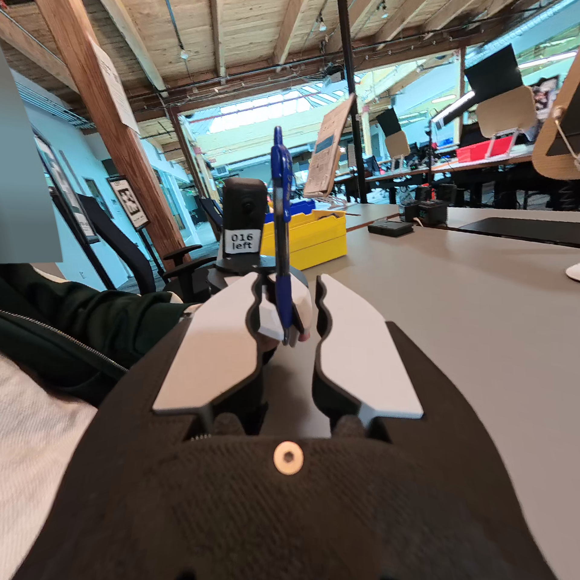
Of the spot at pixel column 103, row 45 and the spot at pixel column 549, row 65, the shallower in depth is the spot at pixel column 103, row 45.
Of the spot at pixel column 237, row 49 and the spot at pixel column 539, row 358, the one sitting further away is the spot at pixel column 237, row 49.
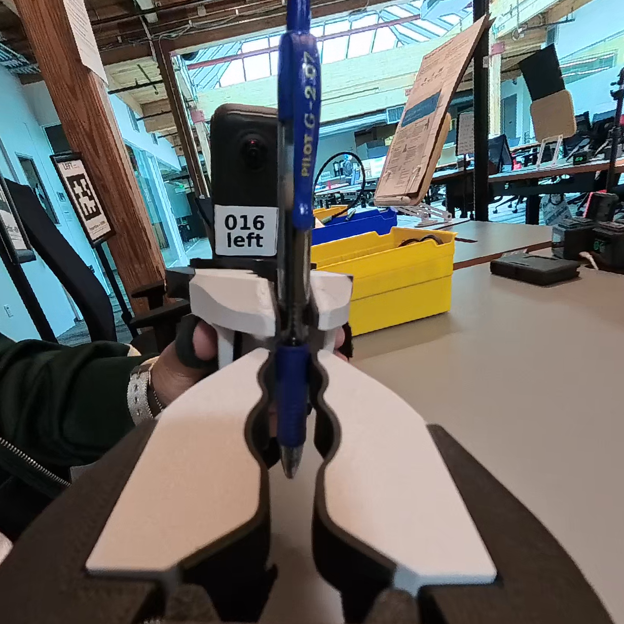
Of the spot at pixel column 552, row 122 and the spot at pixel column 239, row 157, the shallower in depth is the spot at pixel column 239, row 157.
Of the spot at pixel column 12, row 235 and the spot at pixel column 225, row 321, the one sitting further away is the spot at pixel column 12, row 235.
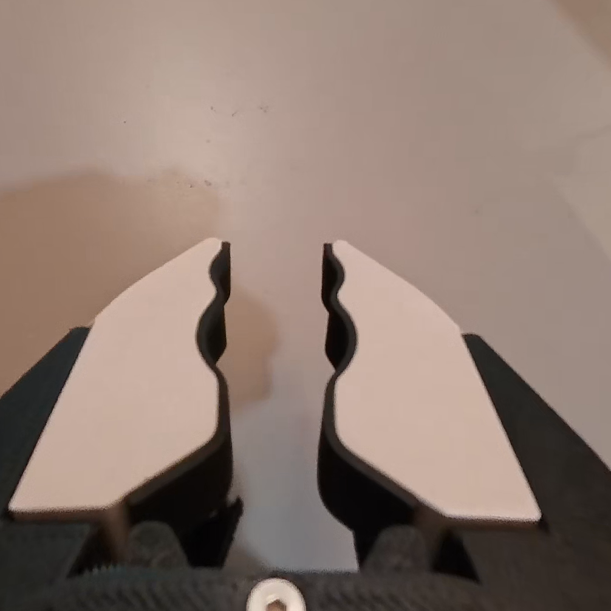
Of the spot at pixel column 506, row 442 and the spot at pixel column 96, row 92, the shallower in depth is the spot at pixel column 506, row 442.
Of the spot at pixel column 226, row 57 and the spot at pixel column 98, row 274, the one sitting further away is the spot at pixel column 226, row 57.
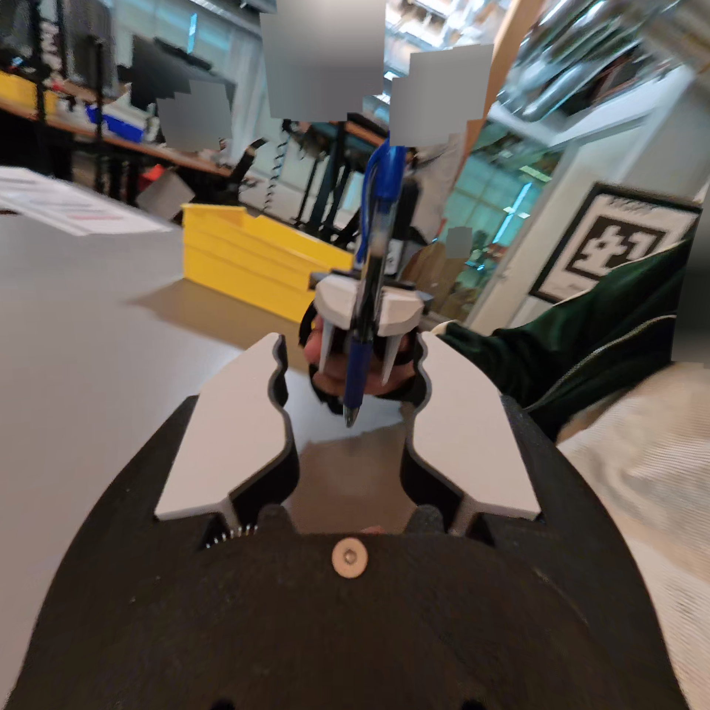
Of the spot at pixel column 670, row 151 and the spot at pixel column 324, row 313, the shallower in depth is the spot at pixel column 324, row 313.
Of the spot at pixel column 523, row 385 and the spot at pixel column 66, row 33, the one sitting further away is the spot at pixel column 66, row 33.
